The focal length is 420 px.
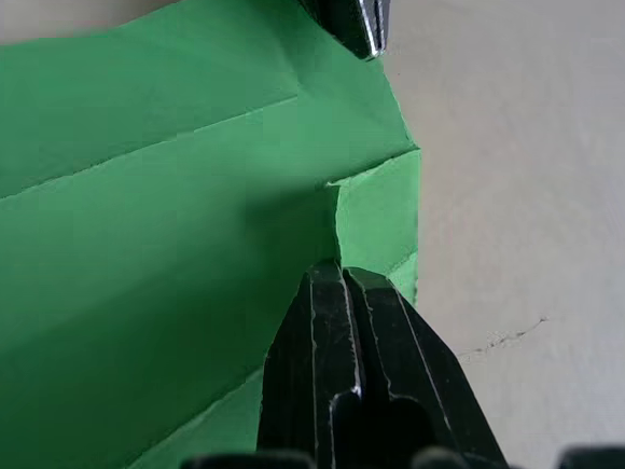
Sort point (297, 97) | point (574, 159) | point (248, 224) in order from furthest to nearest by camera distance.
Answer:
point (574, 159), point (297, 97), point (248, 224)

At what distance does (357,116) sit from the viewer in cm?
14.4

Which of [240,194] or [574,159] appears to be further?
[574,159]

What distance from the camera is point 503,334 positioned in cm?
13.5

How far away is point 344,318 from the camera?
0.070 meters

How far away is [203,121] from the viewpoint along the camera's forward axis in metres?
0.120

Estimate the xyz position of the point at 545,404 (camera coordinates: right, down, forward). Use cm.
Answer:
(7.1, 5.2, 12.8)

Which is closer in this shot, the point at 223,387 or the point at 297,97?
the point at 223,387

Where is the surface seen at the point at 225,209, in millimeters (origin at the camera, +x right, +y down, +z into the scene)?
(-22, -6, 109)

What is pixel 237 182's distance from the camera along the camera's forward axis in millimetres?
117

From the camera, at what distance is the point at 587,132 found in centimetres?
20.7

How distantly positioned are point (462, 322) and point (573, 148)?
123mm

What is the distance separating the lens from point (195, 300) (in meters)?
0.098

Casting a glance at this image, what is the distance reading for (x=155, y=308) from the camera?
0.095 metres

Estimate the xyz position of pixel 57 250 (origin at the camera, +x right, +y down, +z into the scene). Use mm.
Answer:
(-57, 4, 95)

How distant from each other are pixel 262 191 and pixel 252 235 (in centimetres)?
1.5

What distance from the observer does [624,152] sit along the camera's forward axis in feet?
0.687

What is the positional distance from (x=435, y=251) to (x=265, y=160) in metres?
0.064

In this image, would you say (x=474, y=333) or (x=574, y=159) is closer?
(x=474, y=333)

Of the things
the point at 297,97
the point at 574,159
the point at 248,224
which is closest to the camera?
the point at 248,224

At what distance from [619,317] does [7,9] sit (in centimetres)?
22.9

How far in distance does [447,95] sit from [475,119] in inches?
0.64
